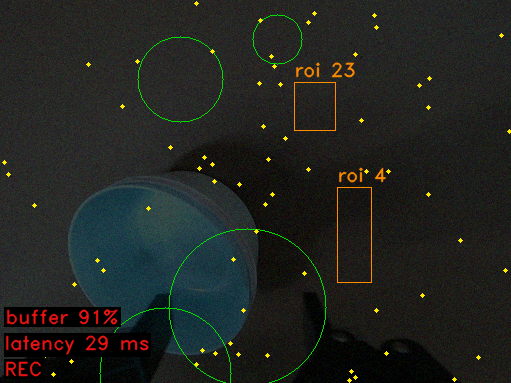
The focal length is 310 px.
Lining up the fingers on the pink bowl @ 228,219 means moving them 0.5 centimeters left and 4.5 centimeters up.
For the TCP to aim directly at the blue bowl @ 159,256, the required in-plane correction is 6.1 centimeters left and 0.5 centimeters up.
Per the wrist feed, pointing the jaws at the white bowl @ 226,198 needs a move up.
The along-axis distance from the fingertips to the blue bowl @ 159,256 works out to 6.6 centimeters.
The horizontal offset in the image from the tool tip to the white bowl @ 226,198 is 0.8 centimeters left.
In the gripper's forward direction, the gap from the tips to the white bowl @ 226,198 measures 2.9 centimeters.
